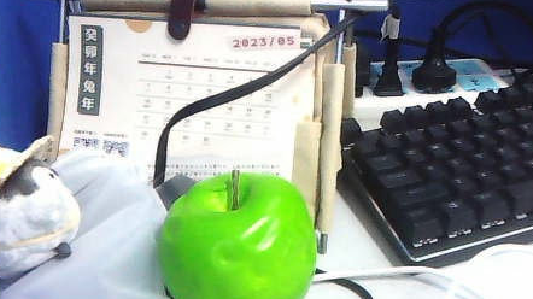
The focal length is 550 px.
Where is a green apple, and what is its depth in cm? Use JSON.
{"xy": [235, 241], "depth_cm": 25.1}
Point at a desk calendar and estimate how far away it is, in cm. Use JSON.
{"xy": [134, 74], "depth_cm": 35.9}
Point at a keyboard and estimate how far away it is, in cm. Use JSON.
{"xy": [457, 176], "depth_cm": 36.4}
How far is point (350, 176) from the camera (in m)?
0.396
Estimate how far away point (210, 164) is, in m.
0.348
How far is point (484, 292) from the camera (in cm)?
31.8
